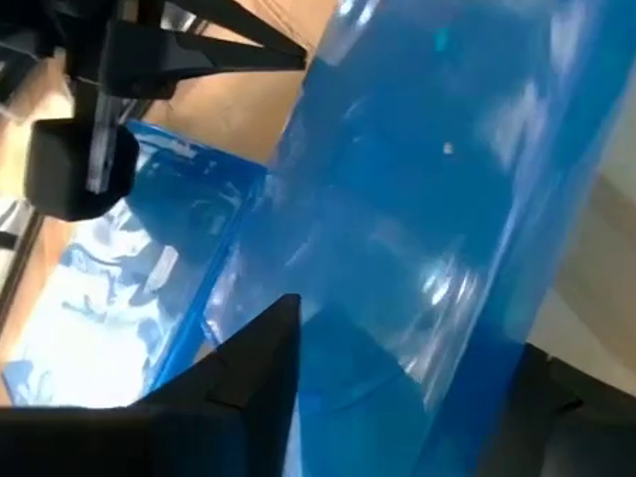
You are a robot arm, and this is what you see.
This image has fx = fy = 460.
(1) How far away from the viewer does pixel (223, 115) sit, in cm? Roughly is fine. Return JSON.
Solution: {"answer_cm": 25}
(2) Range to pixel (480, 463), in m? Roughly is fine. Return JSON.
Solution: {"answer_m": 0.08}
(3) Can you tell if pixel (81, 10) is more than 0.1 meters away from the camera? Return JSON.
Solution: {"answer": true}
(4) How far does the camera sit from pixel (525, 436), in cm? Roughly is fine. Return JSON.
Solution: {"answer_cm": 6}
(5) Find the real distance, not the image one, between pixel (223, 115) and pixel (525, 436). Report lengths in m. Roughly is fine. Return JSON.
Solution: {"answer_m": 0.23}
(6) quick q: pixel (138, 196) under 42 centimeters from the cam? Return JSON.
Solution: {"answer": true}
